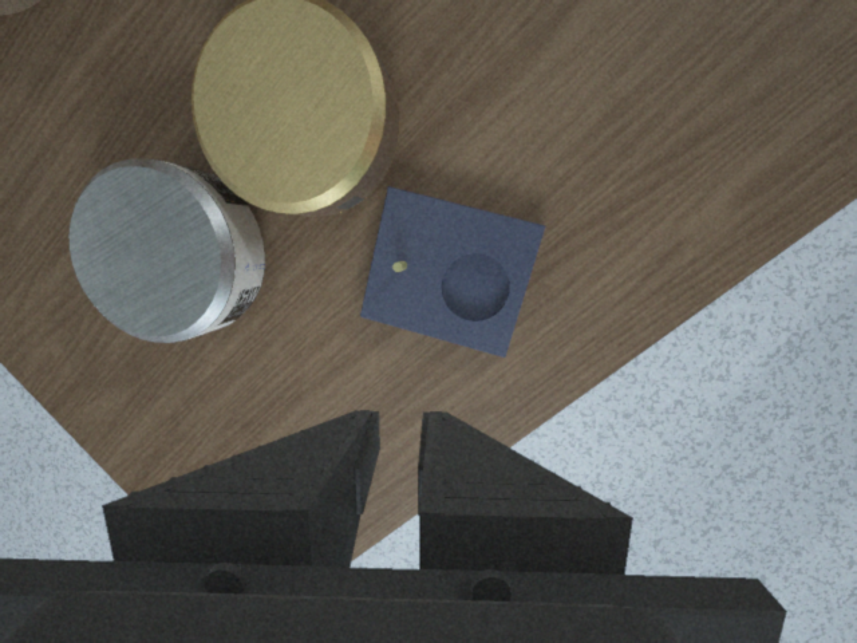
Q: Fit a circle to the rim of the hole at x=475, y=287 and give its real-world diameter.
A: 3 centimeters
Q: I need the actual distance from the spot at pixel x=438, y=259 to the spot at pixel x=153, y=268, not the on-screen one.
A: 13 centimeters
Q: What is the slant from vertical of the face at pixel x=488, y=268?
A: 90 deg
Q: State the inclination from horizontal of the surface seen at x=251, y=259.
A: 90 deg
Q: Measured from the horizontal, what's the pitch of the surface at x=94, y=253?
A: 0 deg
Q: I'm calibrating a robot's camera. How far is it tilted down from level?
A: 76 deg
